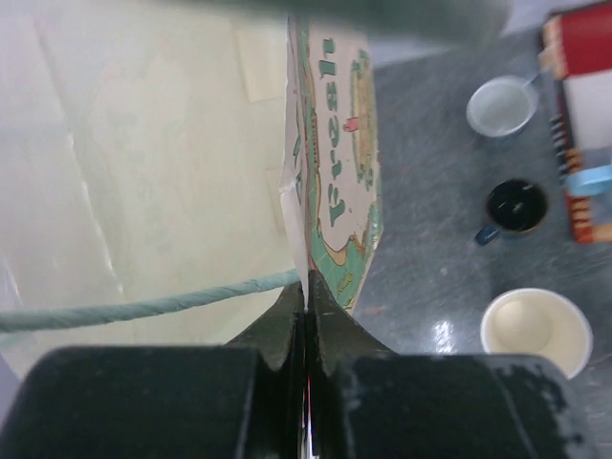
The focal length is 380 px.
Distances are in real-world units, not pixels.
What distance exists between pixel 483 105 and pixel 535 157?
0.109 meters

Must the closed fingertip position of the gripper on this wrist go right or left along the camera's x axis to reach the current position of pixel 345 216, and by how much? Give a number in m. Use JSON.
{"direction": "right", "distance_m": 0.019}

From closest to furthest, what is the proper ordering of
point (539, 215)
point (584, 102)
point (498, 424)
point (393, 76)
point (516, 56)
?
point (498, 424)
point (539, 215)
point (584, 102)
point (516, 56)
point (393, 76)

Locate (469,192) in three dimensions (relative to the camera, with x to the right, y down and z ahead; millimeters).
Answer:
(215, -52, 511)

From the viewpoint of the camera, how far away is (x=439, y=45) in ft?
1.831

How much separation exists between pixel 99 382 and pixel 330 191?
14.7 cm

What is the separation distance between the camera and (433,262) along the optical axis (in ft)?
1.692

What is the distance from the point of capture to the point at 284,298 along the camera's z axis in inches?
4.37

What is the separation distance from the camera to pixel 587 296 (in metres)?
0.437

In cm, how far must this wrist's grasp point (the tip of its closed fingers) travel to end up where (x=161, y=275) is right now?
26.2

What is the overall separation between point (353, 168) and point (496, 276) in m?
0.367

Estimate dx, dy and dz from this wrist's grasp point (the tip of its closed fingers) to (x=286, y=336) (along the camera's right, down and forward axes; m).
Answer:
(-0.004, 0.005, -0.065)

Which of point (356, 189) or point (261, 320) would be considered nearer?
point (261, 320)

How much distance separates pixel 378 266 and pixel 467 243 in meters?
0.125

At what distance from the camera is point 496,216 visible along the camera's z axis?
1.471ft

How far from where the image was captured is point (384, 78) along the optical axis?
1.931ft

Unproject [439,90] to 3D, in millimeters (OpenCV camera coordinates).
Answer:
(189, -207, 550)

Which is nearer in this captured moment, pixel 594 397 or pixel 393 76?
pixel 594 397

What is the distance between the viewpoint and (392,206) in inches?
21.73

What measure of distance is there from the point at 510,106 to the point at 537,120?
0.083 meters

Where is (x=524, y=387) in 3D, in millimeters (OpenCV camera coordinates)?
(18, 13, 31)

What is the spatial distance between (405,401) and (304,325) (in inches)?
2.51

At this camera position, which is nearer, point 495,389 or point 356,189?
point 495,389

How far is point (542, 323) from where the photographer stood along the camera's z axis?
0.435 meters

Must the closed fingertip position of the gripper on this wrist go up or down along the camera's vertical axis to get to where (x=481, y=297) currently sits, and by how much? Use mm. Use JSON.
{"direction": "down", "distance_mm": 68}

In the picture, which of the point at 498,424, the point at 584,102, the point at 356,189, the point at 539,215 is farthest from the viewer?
the point at 584,102

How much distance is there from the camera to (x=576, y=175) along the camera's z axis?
376mm
